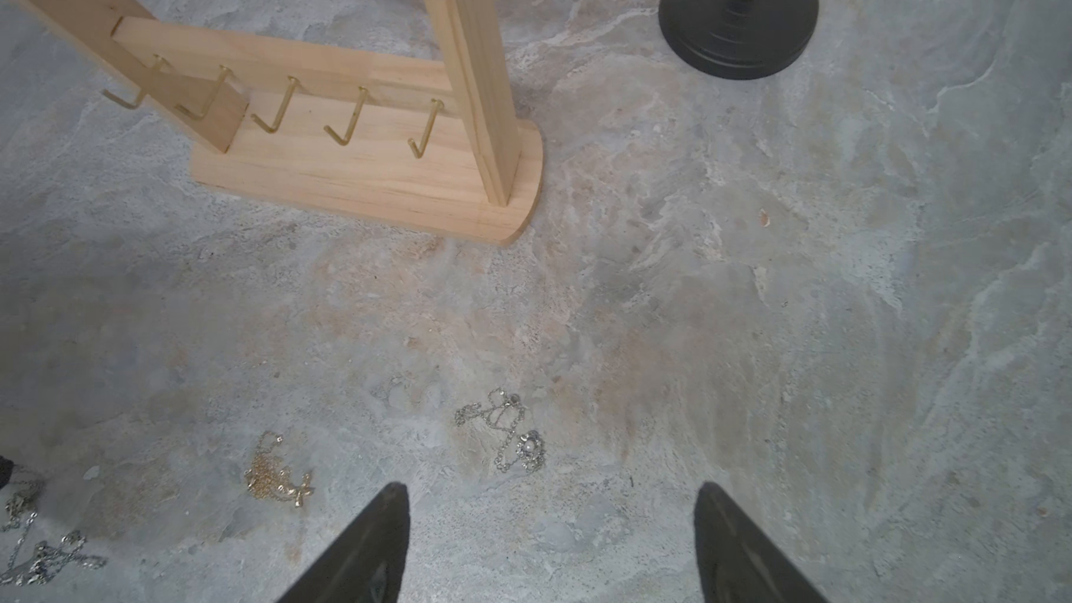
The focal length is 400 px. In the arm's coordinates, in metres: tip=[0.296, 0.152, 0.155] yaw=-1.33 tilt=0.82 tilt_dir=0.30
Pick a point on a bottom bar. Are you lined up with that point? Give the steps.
Bottom bar: at (367, 179)
Going straight down, the gripper lands at: (565, 459)
Offset right in the picture ~ -0.136 m
Offset up in the picture ~ 0.166 m
Picture right, in the arm's axes = (cos(yaw), sin(yaw)) = (cos(-1.33), sin(-1.33)) = (0.238, -0.971)
Picture up, in the arm's axes = (-sin(yaw), cos(yaw)) = (0.971, 0.238)
Move = offset right * picture right + offset up * picture up = -0.136 * (0.238, -0.971) + 0.166 * (0.971, 0.238) = (0.129, 0.172) m
Target = tip + move = (0.296, 0.152) + (0.129, 0.172) = (0.425, 0.324) m
Distance to move = sqrt(0.129**2 + 0.172**2) = 0.215 m
Lined up (within 0.02 m)? 0.215 >= 0.02, so no
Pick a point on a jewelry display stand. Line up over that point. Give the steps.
Jewelry display stand: at (395, 140)
Going straight down, the gripper lands at: (565, 459)
Offset right in the picture ~ -0.120 m
Offset up in the picture ~ 0.195 m
Picture right, in the arm's axes = (cos(yaw), sin(yaw)) = (cos(-1.33), sin(-1.33)) = (0.238, -0.971)
Picture up, in the arm's axes = (-sin(yaw), cos(yaw)) = (0.971, 0.238)
Move = offset right * picture right + offset up * picture up = -0.120 * (0.238, -0.971) + 0.195 * (0.971, 0.238) = (0.161, 0.163) m
Target = tip + move = (0.296, 0.152) + (0.161, 0.163) = (0.457, 0.315) m
Distance to move = sqrt(0.161**2 + 0.163**2) = 0.229 m
Already lined up (within 0.02 m)? 0.229 >= 0.02, so no
